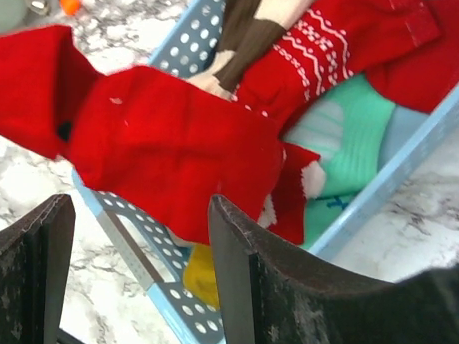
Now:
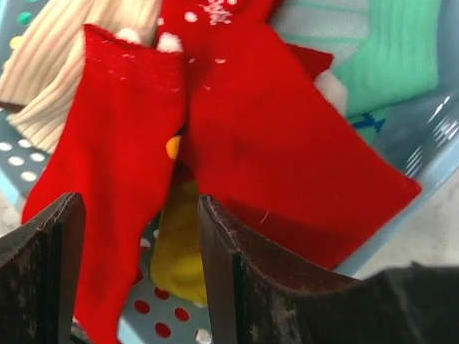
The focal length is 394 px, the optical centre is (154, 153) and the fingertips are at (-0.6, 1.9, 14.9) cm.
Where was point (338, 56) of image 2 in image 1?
[323, 157]
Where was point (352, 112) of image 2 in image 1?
[327, 193]
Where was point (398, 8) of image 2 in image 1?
[357, 140]
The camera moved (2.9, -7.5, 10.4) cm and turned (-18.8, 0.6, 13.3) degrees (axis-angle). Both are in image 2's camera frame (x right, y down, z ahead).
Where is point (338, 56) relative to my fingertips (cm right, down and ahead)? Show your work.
In image 1: (323, 157)
Lens distortion: small
Without the rotation = (323, 157) rotated by (18.8, -0.6, -13.3) degrees = (310, -18)
Shift in y = -18 - 56 = -74 px
Pixels from centre = -18 - 153 = -171 px
Depth = (focal length * move down - pixels from centre * move ahead) / shift = (394 * (-7.5) - (-171) * 10.4) / (-74) = (-2955 - (-1778.4)) / (-74) = -1176.6 / (-74) = 15.9 cm
Right of the camera = (x - centre x) * depth / focal length = (338 - 154) * 15.9 / 394 = 7.4 cm
Down from the camera = (y - centre y) * depth / focal length = (56 - 153) * 15.9 / 394 = -3.9 cm
Offset = (right, down, depth) - fingertips = (7.4, -3.9, 15.9) - (-0.6, 1.9, 14.9) = (8.0, -5.8, 1.0) cm
Between the fingers? no
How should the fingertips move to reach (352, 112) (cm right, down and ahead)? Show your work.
In image 1: (327, 193)
Lens distortion: small
Without the rotation = (327, 193) rotated by (18.8, -0.6, -13.3) degrees = (318, 21)
Shift in y = 21 - 112 = -91 px
Pixels from centre = 21 - 153 = -132 px
Depth = (focal length * move down - pixels from centre * move ahead) / shift = (394 * (-7.5) - (-132) * 10.4) / (-91) = (-2955 - (-1372.8)) / (-91) = -1582.2 / (-91) = 17.4 cm
Right of the camera = (x - centre x) * depth / focal length = (352 - 154) * 17.4 / 394 = 8.7 cm
Down from the camera = (y - centre y) * depth / focal length = (112 - 153) * 17.4 / 394 = -1.8 cm
Offset = (right, down, depth) - fingertips = (8.7, -1.8, 17.4) - (-0.6, 1.9, 14.9) = (9.3, -3.7, 2.5) cm
Between the fingers? no
